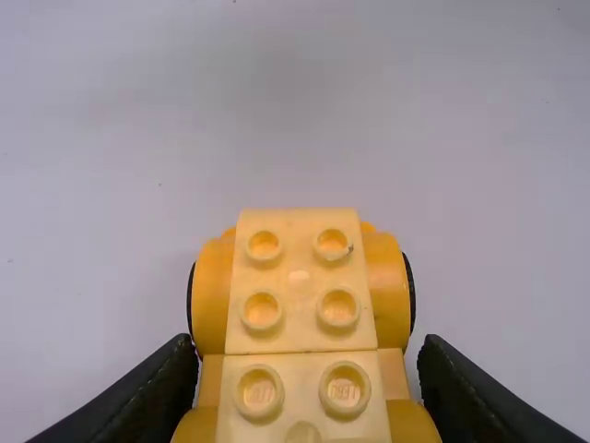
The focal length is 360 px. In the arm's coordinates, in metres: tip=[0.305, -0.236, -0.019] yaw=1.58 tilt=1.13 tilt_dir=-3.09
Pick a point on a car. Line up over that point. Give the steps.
Car: pixel (300, 287)
Where the gripper would land: (304, 355)
Error right in the image ≈ 0.002 m
Error up in the image ≈ 0.009 m
Image right, in the arm's axes = (cos(yaw), sin(yaw)) = (cos(1.58), sin(1.58)) = (-0.009, 1.000)
Image up, in the arm's axes = (-sin(yaw), cos(yaw)) = (-1.000, -0.009)
Move = error right * image right + error up * image up = 0.002 * (-0.009, 1.000) + 0.009 * (-1.000, -0.009) = (-0.009, 0.002) m
Target = tip + move = (0.305, -0.236) + (-0.009, 0.002) = (0.296, -0.234) m
Distance to move = sqrt((-0.009)^2 + 0.002^2) = 0.009 m
Already lined up (within 0.02 m)? 0.009 < 0.02, so yes
